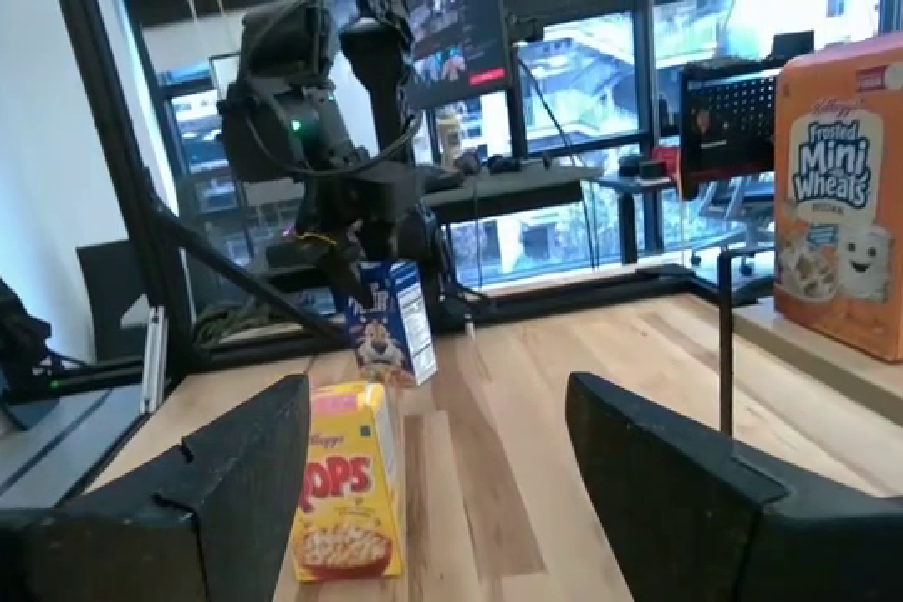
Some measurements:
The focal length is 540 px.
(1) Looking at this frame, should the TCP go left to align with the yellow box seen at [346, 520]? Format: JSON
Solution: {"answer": true}
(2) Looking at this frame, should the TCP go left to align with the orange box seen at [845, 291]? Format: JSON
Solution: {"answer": false}
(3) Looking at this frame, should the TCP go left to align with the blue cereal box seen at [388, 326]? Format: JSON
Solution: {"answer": true}
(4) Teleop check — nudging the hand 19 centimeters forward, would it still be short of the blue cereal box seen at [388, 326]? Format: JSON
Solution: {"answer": true}
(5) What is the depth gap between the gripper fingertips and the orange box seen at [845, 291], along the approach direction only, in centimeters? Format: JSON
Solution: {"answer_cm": 12}
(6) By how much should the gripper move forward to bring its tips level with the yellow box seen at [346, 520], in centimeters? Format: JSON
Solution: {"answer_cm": 18}
